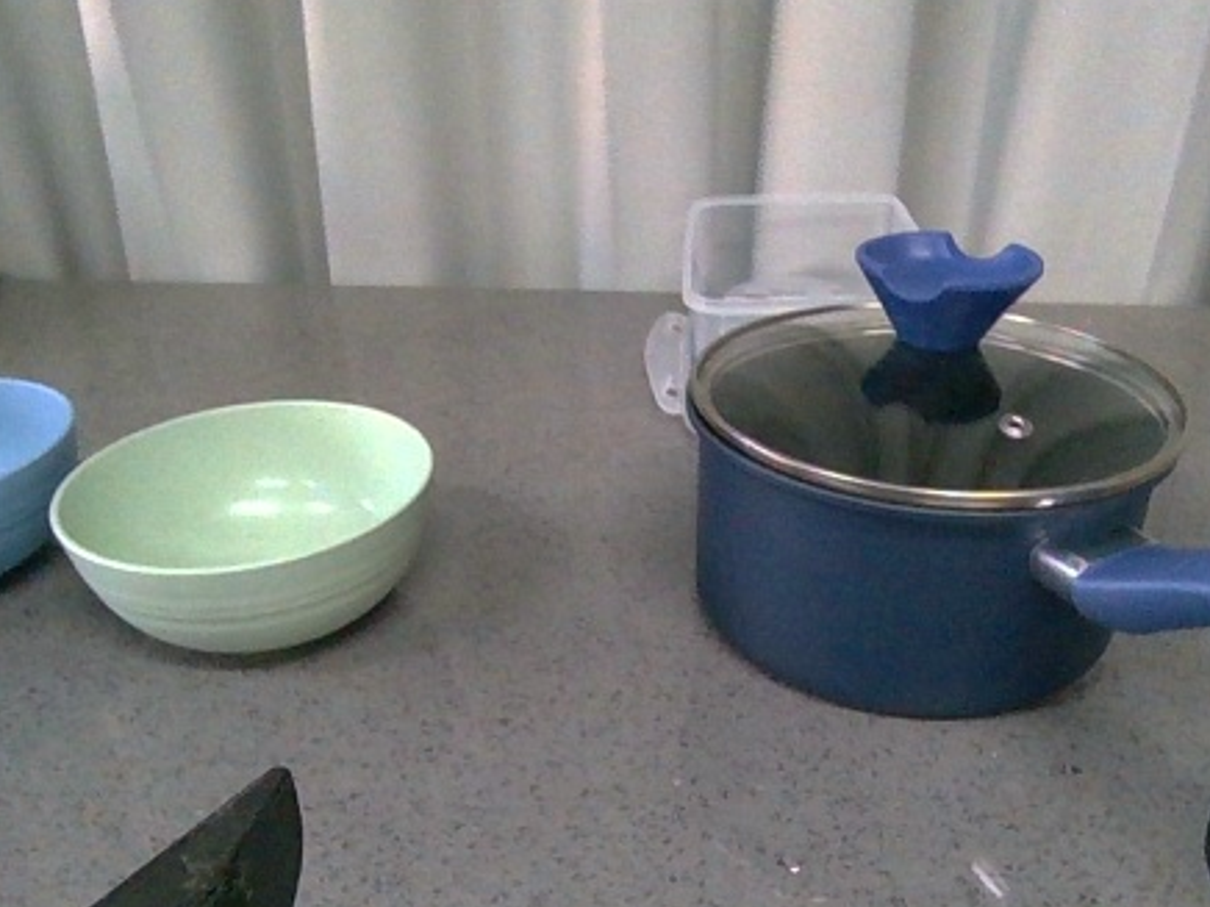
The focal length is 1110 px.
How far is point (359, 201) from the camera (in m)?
0.750
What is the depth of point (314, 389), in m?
0.623
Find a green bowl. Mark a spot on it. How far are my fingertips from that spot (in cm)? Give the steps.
Where the fingertips would meet: pixel (729, 799), depth ≈ 10.0 cm
Green bowl: pixel (245, 520), depth ≈ 45.8 cm
Ahead = object depth - fingertip depth = 45.8 - 10.0 = 35.8 cm
Right of the fingertips ≈ -17.3 cm
Down from the fingertips ≈ -3.5 cm
Distance = √(ahead² + right² + down²) = √(35.8² + (-17.3)² + (-3.5)²) = 39.9 cm
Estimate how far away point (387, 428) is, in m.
0.445
